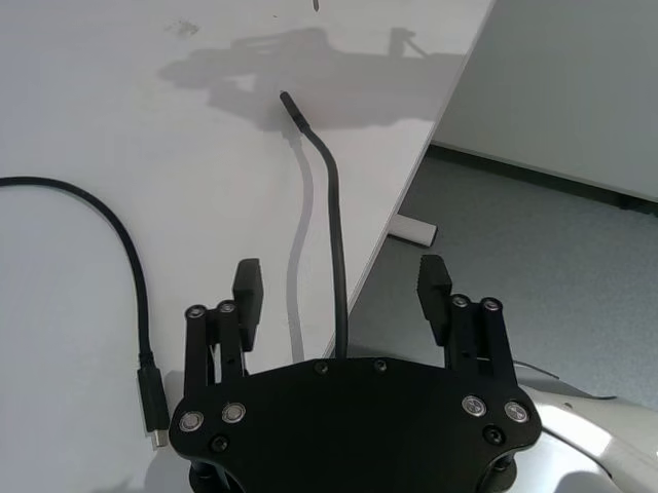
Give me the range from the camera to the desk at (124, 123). About 27.1 centimetres from the camera.
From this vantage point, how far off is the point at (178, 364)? About 19.5 centimetres from the camera.
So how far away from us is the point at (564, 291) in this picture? About 93.0 centimetres from the camera.
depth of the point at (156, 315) It's about 20.7 centimetres away.
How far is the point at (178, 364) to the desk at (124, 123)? Straight line: 17.3 centimetres.
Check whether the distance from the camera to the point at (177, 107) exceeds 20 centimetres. Yes.
